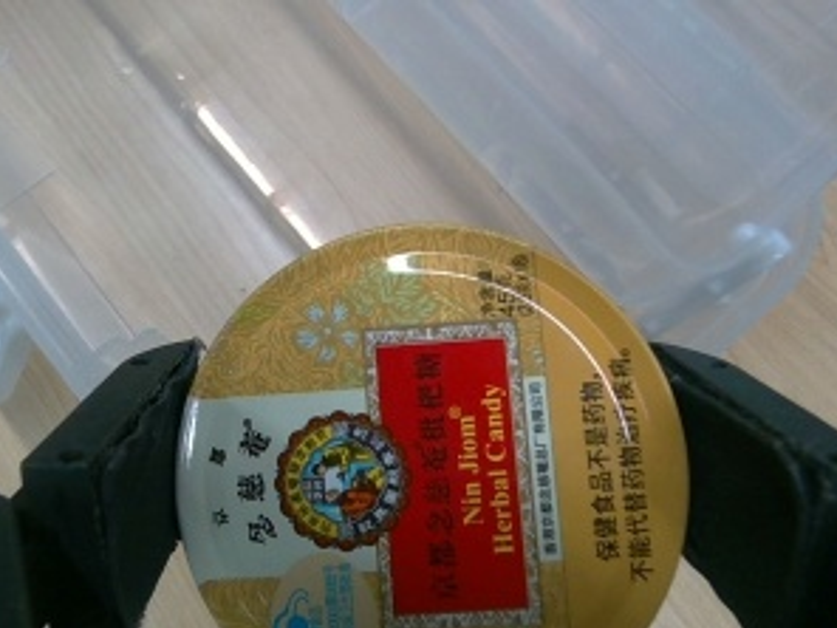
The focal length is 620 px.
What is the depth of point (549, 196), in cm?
27.3
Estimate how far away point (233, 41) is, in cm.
28.5
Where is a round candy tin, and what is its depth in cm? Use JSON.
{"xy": [434, 487], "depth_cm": 7.2}
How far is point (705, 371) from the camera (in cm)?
7.9
